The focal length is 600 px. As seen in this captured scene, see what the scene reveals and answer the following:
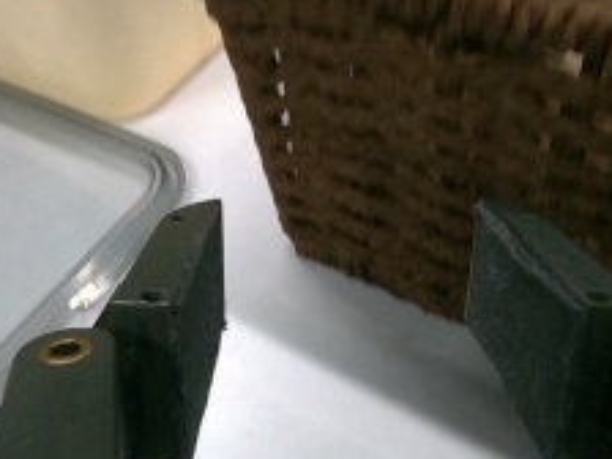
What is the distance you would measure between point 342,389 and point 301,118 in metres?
0.08

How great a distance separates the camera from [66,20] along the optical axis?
0.748 feet

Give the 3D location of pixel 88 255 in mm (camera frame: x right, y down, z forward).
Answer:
(-82, 10, 223)

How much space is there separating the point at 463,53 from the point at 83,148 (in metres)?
0.20

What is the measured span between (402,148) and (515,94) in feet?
0.12

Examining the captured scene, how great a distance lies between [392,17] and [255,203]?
0.420 feet

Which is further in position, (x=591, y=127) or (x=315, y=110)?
(x=315, y=110)

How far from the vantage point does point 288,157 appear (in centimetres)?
17.6

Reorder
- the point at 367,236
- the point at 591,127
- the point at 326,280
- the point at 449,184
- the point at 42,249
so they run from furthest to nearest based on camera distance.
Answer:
the point at 42,249 → the point at 326,280 → the point at 367,236 → the point at 449,184 → the point at 591,127

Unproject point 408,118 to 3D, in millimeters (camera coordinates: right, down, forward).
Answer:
(23, -25, 136)

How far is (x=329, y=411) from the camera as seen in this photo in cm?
17.8

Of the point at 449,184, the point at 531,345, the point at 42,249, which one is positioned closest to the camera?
the point at 531,345

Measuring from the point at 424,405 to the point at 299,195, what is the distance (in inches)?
2.89

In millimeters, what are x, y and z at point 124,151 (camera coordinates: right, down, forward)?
(-80, -34, 258)

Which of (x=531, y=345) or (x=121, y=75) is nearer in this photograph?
(x=531, y=345)

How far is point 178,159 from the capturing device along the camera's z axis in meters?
0.25

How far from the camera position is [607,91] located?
9.9cm

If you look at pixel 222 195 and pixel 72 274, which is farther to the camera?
pixel 222 195

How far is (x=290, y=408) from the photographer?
180mm

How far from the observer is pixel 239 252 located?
21.9 cm

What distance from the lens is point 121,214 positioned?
0.24 meters

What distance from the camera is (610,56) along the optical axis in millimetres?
93

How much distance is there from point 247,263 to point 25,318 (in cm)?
8.0
